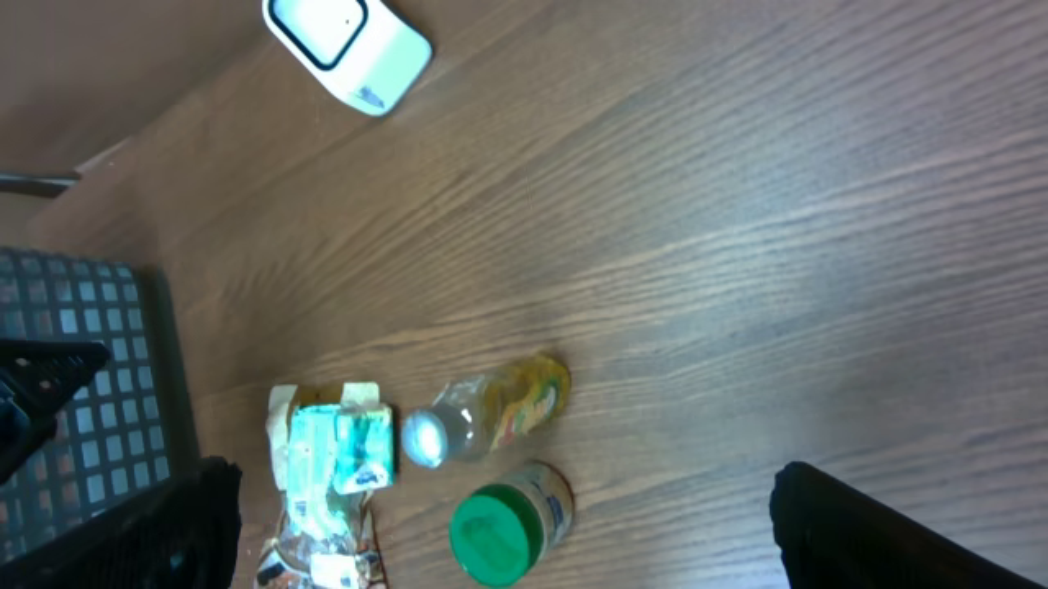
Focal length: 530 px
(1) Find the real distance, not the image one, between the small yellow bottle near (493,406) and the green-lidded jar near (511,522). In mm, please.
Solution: 93 millimeters
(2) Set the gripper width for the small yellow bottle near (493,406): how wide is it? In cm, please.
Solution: 4.9 centimeters
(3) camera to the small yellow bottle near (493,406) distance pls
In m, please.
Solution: 0.327 meters
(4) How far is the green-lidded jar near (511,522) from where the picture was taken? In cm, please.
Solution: 36.0 centimeters
